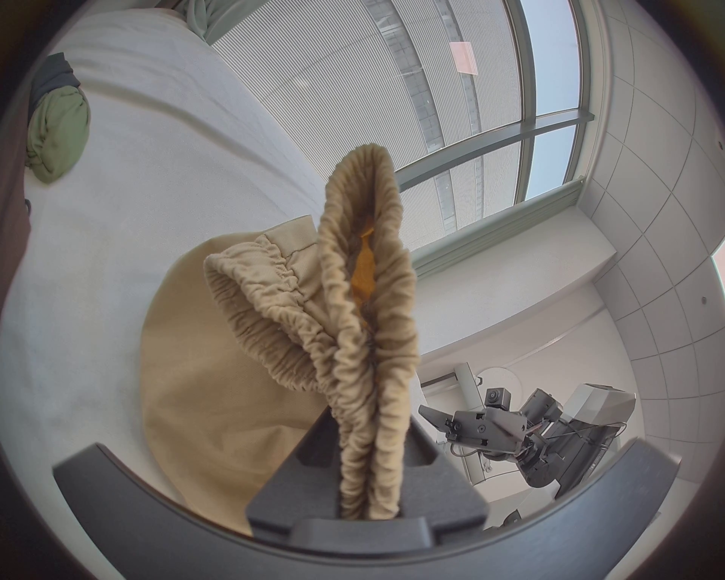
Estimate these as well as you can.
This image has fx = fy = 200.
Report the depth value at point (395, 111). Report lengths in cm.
Around 89.3 cm
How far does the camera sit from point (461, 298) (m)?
Around 1.847 m
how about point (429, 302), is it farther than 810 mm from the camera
Yes
